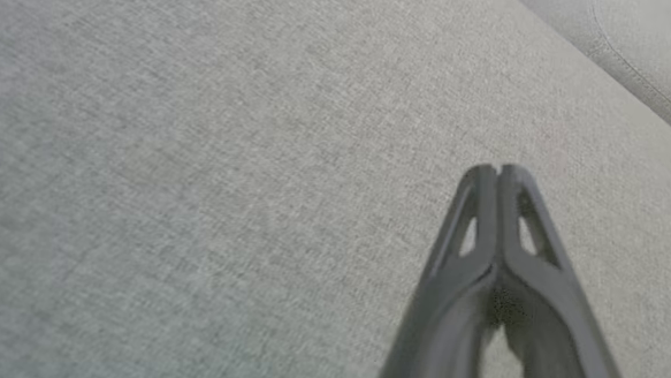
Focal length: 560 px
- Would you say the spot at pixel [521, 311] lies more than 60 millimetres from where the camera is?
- yes
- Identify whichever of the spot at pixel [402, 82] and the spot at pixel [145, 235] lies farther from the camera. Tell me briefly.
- Farther: the spot at pixel [402, 82]
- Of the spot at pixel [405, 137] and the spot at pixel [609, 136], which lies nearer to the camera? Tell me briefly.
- Looks like the spot at pixel [405, 137].
